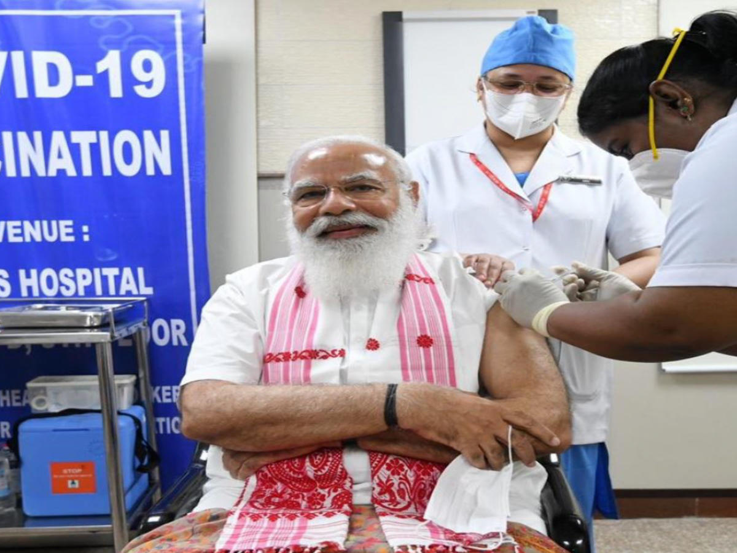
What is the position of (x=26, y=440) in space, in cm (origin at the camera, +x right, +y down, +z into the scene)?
(-120, 58, 244)

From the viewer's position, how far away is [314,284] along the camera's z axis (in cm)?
172

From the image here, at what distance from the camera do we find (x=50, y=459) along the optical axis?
2443 mm

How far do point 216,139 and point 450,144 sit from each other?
1141mm

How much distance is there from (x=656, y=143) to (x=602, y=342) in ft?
1.31

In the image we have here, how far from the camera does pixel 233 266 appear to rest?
2.89 meters

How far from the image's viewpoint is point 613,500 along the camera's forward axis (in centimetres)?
189

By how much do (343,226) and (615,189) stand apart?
855 millimetres

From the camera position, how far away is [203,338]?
1.67 meters

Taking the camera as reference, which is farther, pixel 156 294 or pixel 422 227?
pixel 156 294

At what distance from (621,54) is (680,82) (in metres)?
0.13

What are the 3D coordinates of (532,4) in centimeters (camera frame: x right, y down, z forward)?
(67, -111, 287)

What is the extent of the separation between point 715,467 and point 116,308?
8.42 feet

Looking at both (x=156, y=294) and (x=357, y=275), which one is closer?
(x=357, y=275)

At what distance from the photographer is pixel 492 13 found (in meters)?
2.85

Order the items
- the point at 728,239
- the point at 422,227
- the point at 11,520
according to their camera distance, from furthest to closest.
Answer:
the point at 11,520 → the point at 422,227 → the point at 728,239

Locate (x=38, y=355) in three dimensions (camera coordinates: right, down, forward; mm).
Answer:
(-1303, 312, 2739)

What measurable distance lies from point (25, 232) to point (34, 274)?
163 mm

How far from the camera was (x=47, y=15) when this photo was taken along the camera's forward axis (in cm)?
257

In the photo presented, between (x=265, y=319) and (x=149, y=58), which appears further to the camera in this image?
(x=149, y=58)

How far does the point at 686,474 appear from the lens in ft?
10.0

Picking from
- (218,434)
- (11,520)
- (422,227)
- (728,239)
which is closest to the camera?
(728,239)

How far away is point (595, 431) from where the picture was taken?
1833 mm
